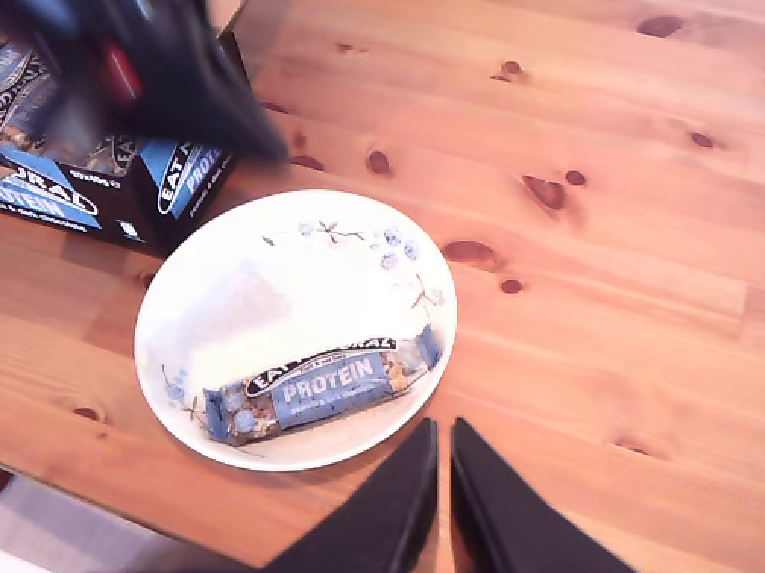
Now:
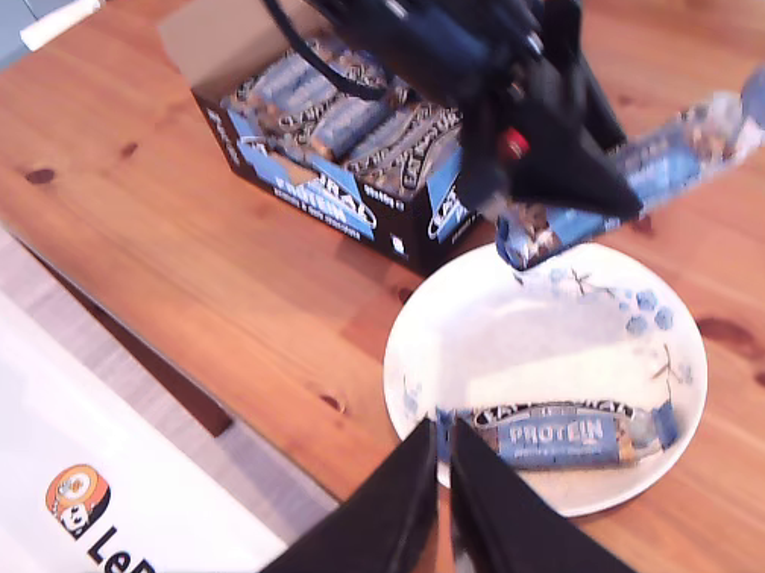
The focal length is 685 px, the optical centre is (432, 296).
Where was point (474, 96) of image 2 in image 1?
moved
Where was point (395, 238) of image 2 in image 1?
[123, 223]
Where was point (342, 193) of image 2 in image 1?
[48, 184]
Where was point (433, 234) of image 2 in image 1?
[165, 210]
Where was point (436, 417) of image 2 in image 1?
[205, 399]
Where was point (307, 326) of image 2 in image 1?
[43, 339]
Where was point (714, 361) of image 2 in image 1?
[463, 280]
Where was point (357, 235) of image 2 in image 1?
[81, 228]
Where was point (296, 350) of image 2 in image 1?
[36, 368]
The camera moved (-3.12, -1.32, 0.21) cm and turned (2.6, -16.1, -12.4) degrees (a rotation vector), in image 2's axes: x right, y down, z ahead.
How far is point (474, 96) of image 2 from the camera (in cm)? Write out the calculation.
Match in image 1: it moved, so can't triangulate
Depth by eye ≈ 25.9 cm
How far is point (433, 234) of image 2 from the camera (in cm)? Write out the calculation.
Match in image 1: (165, 210)
Lens distortion: small
Without the rotation = (165, 210) rotated by (-2.6, 16.1, 12.4) degrees = (389, 214)
Shift in x = 389 - 433 = -44 px
Pixels from centre = 389 - 432 = -43 px
Depth = (focal length × move right - pixels from centre × move ahead) / shift = (685 × (-3.12) - (-43) × 0.21) / (-44) = (-2137.2 - (-9.03)) / (-44) = -2128.17 / (-44) = 48.4 cm
